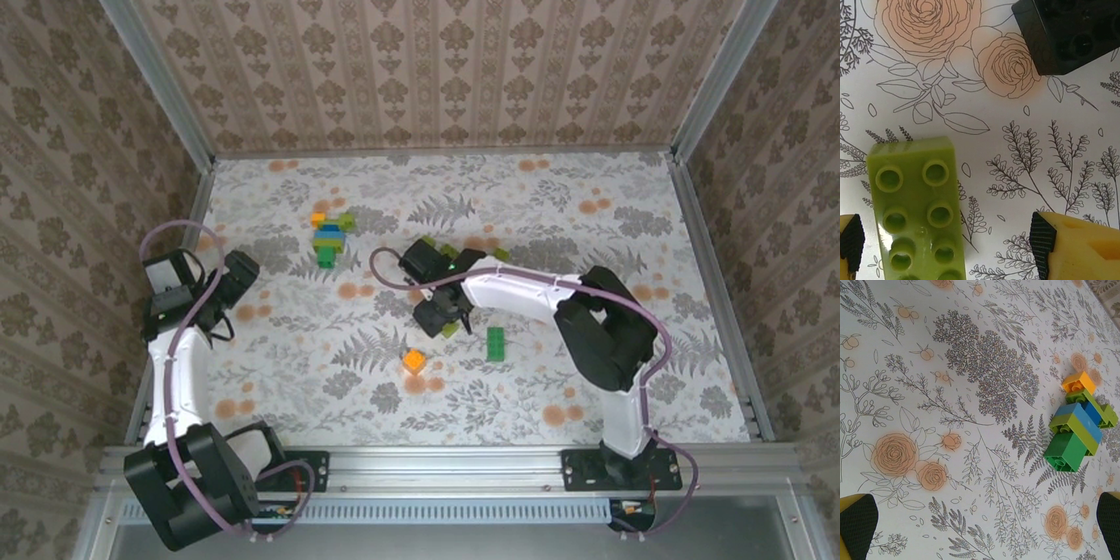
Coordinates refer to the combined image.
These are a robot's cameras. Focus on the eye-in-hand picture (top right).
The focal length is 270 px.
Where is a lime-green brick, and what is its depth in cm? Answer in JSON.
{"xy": [915, 199], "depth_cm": 9.8}
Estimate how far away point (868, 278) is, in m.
0.123
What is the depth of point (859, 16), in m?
0.104
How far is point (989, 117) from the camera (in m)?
0.116
